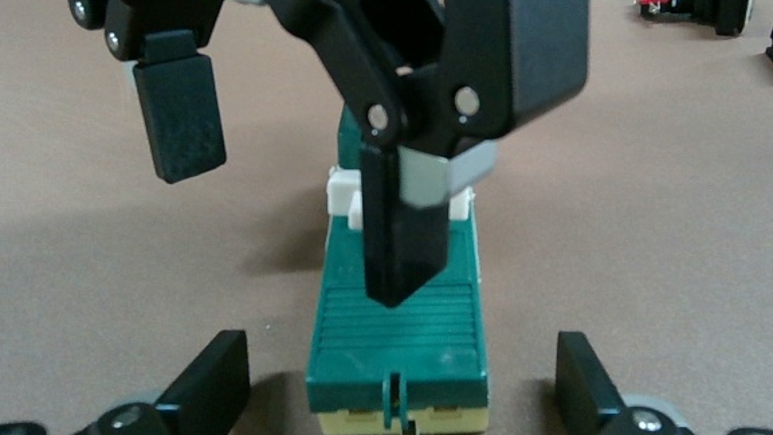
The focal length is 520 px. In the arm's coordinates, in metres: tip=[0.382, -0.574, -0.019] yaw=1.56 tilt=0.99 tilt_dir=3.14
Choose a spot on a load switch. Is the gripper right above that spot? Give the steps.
Load switch: at (397, 341)
Spot straight below the gripper: (400, 362)
Error right in the picture ≈ 0.002 m
Error up in the picture ≈ -0.020 m, ignoring height (the point only appears above the landing spot because of the viewpoint)
Picture right, in the arm's axes = (cos(yaw), sin(yaw)) = (cos(1.56), sin(1.56)) = (0.011, 1.000)
Picture up, in the arm's axes = (-sin(yaw), cos(yaw)) = (-1.000, 0.011)
Move = error right · picture right + error up · picture up = 0.002 · (0.011, 1.000) + (-0.020) · (-1.000, 0.011) = (0.020, 0.002) m
Goal = tip + move = (0.382, -0.574) + (0.020, 0.002) = (0.402, -0.572) m
Distance to move = √(0.020² + 0.002²) = 0.02010 m
Lined up (within 0.02 m)? 0.02010 ≥ 0.02, so no
